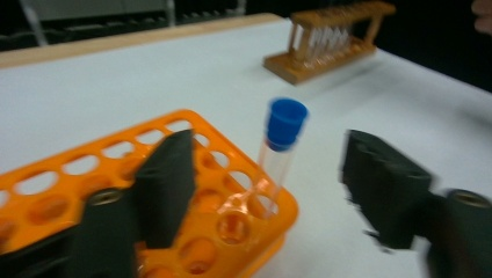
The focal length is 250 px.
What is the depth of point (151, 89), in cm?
30.4
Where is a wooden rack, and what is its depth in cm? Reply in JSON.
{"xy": [323, 49], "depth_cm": 37.8}
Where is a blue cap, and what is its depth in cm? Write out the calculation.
Pixel: (288, 109)
Edges: (281, 150), (290, 99)
Size in the image = sqrt((290 - 281)**2 + (150 - 99)**2) = 52 px
Actual size ~ 2.2 cm
Distance from the camera = focal length * actual size / size in the image = 250 * 2.2 / 52 = 10.6 cm
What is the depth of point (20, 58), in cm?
35.7
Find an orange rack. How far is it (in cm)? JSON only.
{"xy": [228, 240], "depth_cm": 13.1}
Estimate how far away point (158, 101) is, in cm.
28.9
